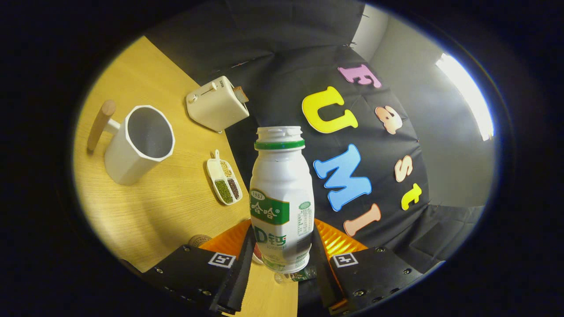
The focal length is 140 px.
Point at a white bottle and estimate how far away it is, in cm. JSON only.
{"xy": [282, 189], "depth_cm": 10.0}
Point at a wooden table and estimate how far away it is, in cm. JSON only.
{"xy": [176, 215], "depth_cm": 22.6}
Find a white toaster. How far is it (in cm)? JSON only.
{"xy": [217, 103], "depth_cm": 50.4}
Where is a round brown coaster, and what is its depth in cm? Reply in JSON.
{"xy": [199, 241], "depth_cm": 23.4}
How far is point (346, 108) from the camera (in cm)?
86.5
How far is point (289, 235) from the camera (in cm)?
10.7
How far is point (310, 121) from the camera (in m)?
0.859
